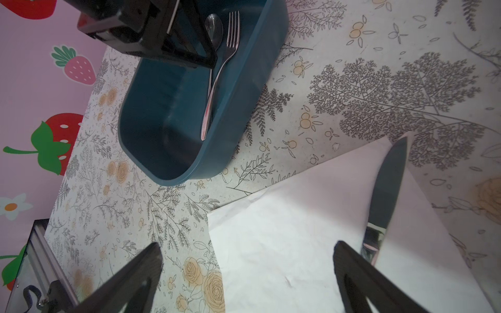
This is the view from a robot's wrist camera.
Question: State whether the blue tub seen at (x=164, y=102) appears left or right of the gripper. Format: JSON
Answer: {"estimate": "left"}

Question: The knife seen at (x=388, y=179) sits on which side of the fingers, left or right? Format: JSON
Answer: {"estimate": "right"}

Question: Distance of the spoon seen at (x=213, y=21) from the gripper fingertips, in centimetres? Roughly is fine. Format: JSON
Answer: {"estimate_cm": 28}

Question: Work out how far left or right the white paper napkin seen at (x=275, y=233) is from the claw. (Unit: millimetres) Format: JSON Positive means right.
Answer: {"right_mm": 30}

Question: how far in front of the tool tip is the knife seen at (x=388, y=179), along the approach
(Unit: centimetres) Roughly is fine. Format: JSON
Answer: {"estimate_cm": 5}

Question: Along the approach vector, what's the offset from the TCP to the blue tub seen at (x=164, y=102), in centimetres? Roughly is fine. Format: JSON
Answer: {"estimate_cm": 21}

